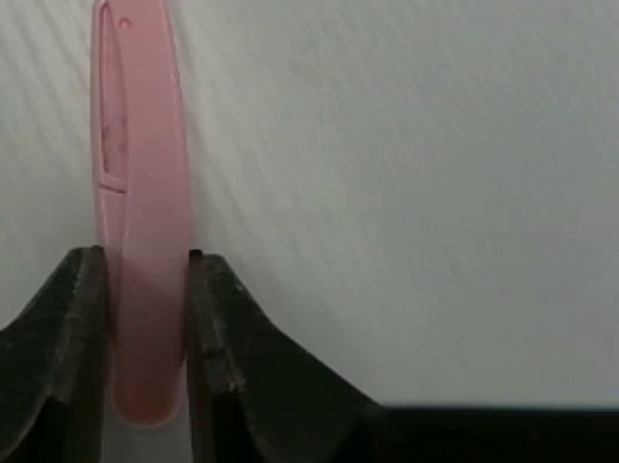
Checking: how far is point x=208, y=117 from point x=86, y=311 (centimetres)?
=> ~5.1 centimetres.
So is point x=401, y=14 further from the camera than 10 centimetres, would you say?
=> Yes.
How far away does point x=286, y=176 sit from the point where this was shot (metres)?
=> ~0.155 metres.
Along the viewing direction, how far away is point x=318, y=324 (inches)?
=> ~6.1 inches.
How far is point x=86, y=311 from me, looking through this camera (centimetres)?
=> ~11.1 centimetres.
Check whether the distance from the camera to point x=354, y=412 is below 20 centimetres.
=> Yes.
